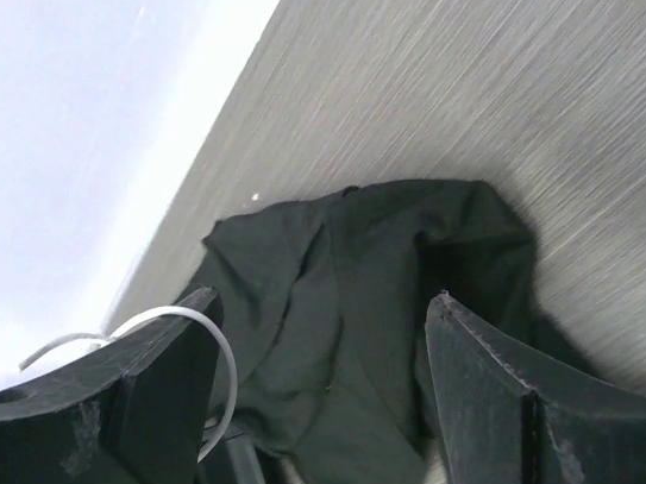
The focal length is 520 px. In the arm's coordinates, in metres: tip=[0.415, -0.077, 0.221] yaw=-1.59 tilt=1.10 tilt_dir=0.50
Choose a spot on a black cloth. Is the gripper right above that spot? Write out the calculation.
Black cloth: pixel (326, 268)
Where the gripper would land: (578, 275)
Offset right in the image ≈ -0.138 m
Offset up in the image ≈ 0.003 m
Image right, in the arm's axes = (cos(yaw), sin(yaw)) = (cos(-1.59), sin(-1.59)) = (-0.019, -1.000)
Image up, in the arm's axes = (-sin(yaw), cos(yaw)) = (1.000, -0.019)
Move = offset right · image right + offset up · image up = -0.138 · (-0.019, -1.000) + 0.003 · (1.000, -0.019) = (0.006, 0.138) m
New position = tip + move = (0.415, -0.077) + (0.006, 0.138) = (0.421, 0.061) m
Length of the move = √(0.006² + 0.138²) = 0.138 m
Lined up (within 0.02 m)? 0.138 ≥ 0.02, so no
